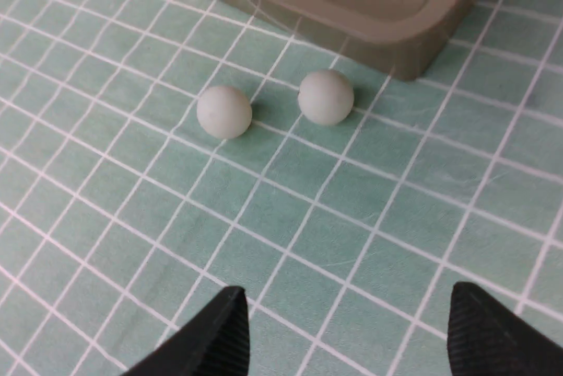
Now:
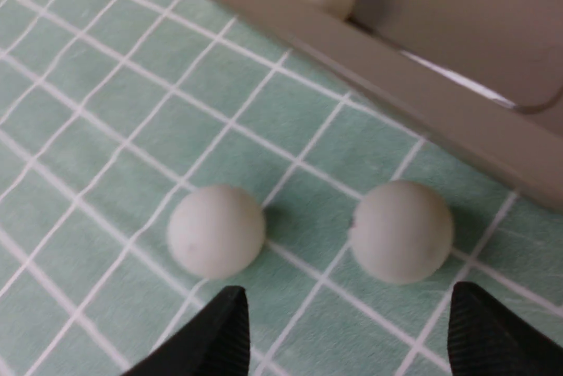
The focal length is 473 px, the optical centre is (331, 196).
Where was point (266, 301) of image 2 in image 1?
[257, 150]
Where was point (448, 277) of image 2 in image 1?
[355, 122]
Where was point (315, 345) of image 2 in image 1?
[287, 166]
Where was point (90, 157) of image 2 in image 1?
[135, 92]
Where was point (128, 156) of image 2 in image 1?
[159, 88]
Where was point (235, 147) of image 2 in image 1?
[227, 74]
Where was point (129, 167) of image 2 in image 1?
[161, 94]
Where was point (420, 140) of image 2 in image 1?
[337, 56]
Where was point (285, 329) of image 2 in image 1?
[269, 162]
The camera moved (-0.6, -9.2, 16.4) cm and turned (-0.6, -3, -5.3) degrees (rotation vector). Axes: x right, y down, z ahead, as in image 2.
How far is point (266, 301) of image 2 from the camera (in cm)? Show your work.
In image 1: (257, 150)
Lens distortion: small
With the camera's turn undone = (257, 150) rotated by (0.6, 3, 5.3) degrees = (287, 140)
Disparity in y = 140 − 301 = -161 px
Pixels from centre = 140 − 196 = -56 px
Depth = (focal length × move down − pixels from centre × move ahead) / disparity = (473 × (-9.2) − (-56) × 16.4) / (-161) = (-4351.6 − (-918.4)) / (-161) = -3433.2 / (-161) = 21.3 cm
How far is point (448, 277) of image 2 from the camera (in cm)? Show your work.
In image 1: (355, 122)
Lens distortion: small
With the camera's turn undone = (355, 122) rotated by (0.6, 3, 5.3) degrees = (387, 120)
Disparity in y = 120 − 277 = -157 px
Pixels from centre = 120 − 196 = -76 px
Depth = (focal length × move down − pixels from centre × move ahead) / disparity = (473 × (-9.2) − (-76) × 16.4) / (-157) = (-4351.6 − (-1246.4)) / (-157) = -3105.2 / (-157) = 19.8 cm
